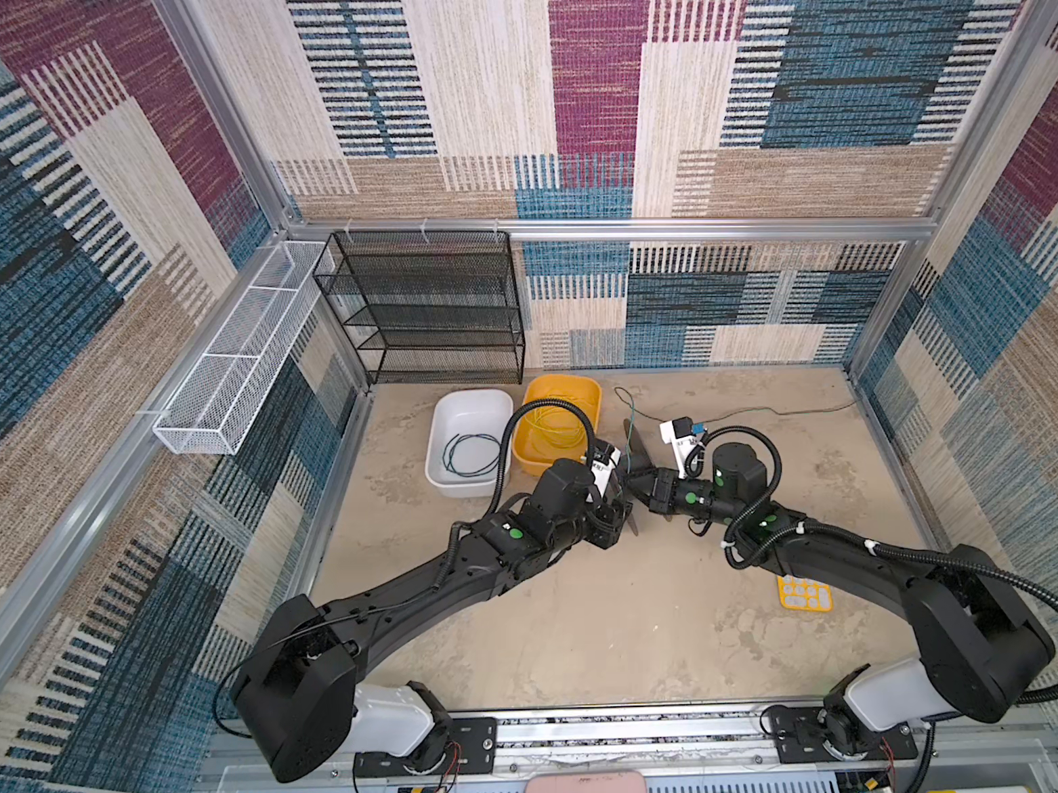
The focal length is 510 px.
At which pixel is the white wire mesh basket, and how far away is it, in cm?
(210, 412), 71.0 cm
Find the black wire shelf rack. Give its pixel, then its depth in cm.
(420, 305), 112.3 cm
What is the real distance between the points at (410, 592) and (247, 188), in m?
0.80
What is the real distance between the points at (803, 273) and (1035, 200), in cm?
39.1
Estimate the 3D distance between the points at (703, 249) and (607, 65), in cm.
38.8
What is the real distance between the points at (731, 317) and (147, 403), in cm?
106.0
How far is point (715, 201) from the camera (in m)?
0.96
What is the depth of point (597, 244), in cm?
103.0
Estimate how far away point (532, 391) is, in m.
1.13
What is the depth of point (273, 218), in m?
0.93
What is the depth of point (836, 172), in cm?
92.5
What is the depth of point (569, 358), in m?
1.25
